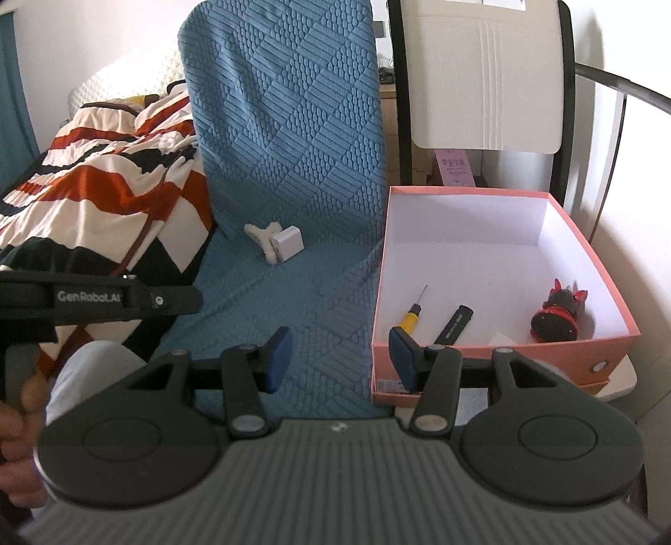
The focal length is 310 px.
(1) Give me the depth of the blue cover near (x=293, y=168). Measure in centimetres.
Solution: The blue cover near (x=293, y=168) sits about 54.9 cm away.
(2) Next, the distance between the surface at (x=459, y=147) and the surface at (x=462, y=126). Measure in centimetres.
Solution: Somewhere around 3.9 cm.
